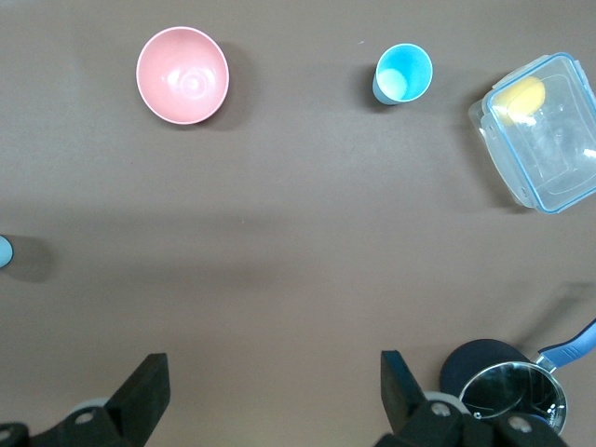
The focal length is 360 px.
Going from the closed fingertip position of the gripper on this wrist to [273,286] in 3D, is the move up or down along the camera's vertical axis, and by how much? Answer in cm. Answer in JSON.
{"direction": "down", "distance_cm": 4.5}

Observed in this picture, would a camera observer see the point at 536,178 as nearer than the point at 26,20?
Yes

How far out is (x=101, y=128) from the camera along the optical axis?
581 millimetres

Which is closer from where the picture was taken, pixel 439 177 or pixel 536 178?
pixel 536 178

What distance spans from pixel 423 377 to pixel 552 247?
0.315 meters

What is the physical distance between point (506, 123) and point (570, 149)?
0.353 ft

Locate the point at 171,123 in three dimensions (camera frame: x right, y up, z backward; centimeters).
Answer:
(-20.7, 16.4, -57.8)

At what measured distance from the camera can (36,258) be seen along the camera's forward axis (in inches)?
24.26

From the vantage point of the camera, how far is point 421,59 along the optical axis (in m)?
0.496

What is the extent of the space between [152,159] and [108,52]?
17.7 cm

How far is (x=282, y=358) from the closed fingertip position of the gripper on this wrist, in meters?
0.507

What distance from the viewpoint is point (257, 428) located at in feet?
2.173

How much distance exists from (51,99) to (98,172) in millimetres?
135

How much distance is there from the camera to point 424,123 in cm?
57.2

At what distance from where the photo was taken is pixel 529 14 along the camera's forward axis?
0.544 m

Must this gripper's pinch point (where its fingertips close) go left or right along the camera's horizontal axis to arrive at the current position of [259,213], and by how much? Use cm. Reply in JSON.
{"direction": "left", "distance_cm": 5.7}

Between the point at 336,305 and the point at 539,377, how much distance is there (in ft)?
1.112

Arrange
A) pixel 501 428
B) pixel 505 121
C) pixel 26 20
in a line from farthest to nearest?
1. pixel 26 20
2. pixel 505 121
3. pixel 501 428

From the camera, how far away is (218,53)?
0.519 m

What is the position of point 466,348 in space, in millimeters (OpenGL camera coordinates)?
(286, -213, -617)

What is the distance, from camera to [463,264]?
1.992 feet

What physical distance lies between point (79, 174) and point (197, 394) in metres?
0.436

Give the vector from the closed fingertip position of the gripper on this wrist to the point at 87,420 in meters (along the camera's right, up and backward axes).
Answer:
(-0.050, 0.004, 0.062)

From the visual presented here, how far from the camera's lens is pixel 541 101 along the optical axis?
50.7 centimetres

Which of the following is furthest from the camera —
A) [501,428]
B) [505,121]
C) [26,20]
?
[26,20]

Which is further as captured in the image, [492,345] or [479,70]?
[492,345]

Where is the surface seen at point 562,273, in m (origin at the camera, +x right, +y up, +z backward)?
(0.445, -0.082, -0.607)
